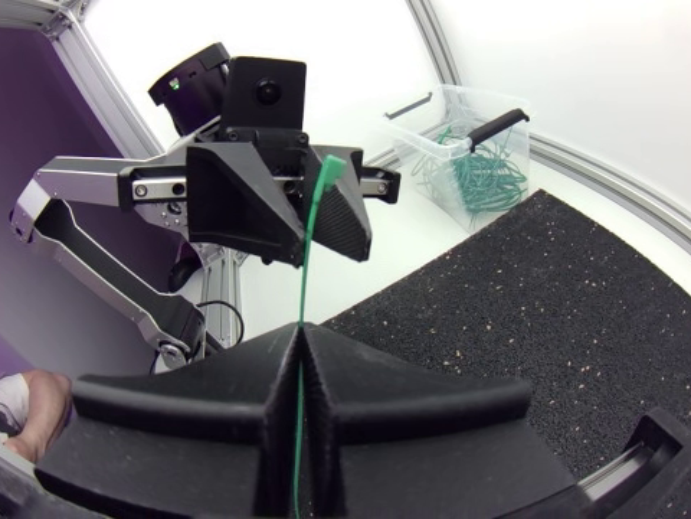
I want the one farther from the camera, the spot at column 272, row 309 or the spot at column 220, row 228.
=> The spot at column 272, row 309
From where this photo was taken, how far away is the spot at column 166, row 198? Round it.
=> 6 inches
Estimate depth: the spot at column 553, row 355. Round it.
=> 12 inches
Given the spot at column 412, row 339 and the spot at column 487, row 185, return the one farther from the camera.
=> The spot at column 487, row 185
